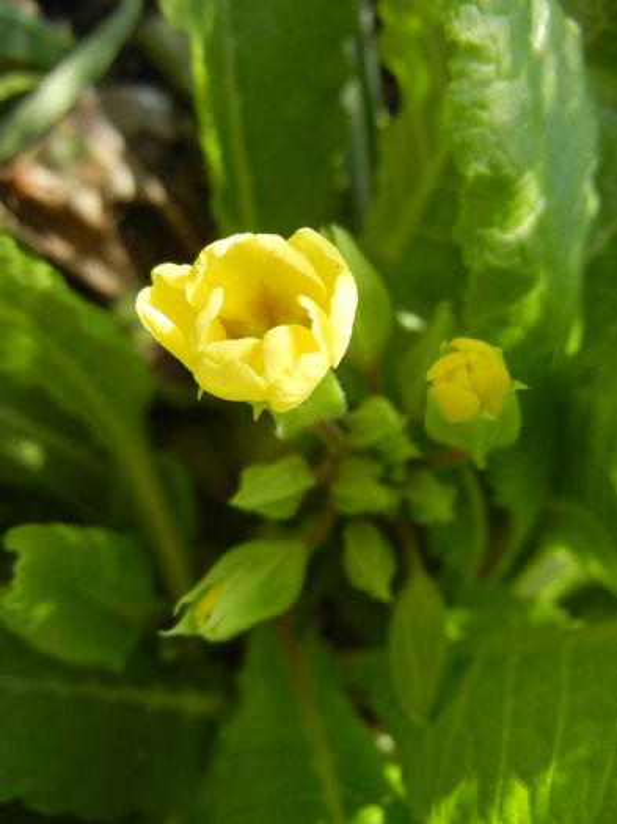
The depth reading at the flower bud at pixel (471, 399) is seven inches.
